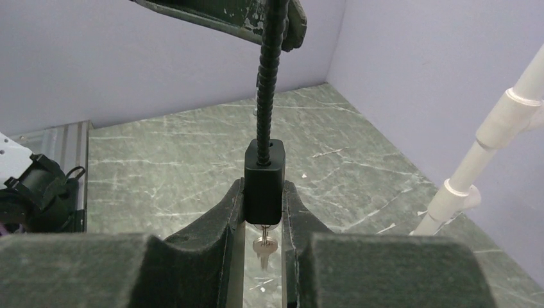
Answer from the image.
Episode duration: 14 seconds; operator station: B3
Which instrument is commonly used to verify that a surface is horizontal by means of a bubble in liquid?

A spirit level

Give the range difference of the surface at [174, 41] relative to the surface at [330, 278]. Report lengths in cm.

Roughly 62.8 centimeters

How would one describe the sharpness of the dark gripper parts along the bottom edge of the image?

Blurry and out of focus

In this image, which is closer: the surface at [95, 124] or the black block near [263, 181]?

The black block near [263, 181]

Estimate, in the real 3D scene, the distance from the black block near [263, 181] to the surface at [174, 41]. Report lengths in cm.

Roughly 64.9 centimeters

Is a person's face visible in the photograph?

No, it is not.

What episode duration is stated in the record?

The stated episode duration is 14 seconds.

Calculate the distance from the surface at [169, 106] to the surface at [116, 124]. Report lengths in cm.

Roughly 14.2 centimeters

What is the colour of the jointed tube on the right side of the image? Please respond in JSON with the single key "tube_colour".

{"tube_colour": "white"}

